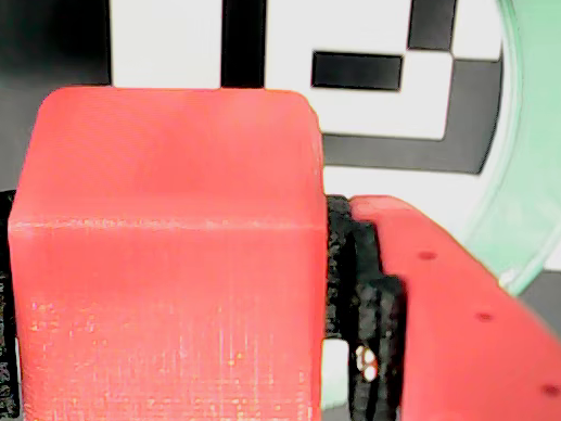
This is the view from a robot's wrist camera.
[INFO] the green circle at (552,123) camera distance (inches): 2.0
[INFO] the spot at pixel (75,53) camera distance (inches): 2.0
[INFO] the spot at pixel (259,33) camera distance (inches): 2.0
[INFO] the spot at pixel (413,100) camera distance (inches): 2.0
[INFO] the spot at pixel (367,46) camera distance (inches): 1.9
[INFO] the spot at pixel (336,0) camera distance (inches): 1.9
